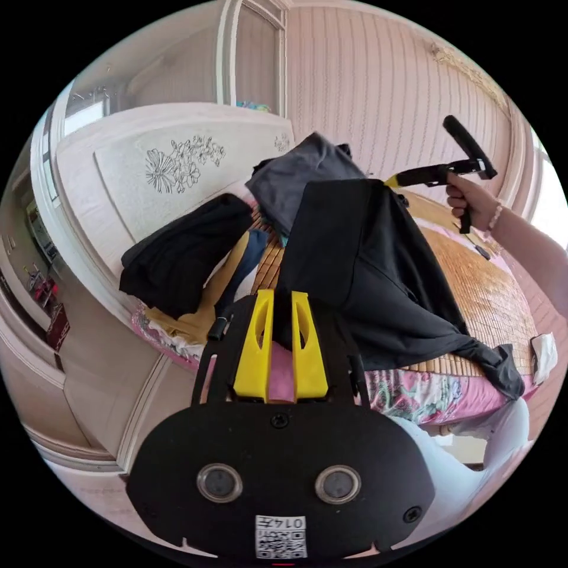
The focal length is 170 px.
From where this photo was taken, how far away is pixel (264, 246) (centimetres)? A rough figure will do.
About 54 centimetres

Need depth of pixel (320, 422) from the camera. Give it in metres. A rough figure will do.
About 0.05 metres

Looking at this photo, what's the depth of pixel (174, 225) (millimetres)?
About 298 millimetres

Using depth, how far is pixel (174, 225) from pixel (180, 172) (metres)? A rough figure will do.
About 0.44 metres

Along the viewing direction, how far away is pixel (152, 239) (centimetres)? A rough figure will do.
About 28 centimetres

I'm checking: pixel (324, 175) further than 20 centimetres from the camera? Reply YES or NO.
YES

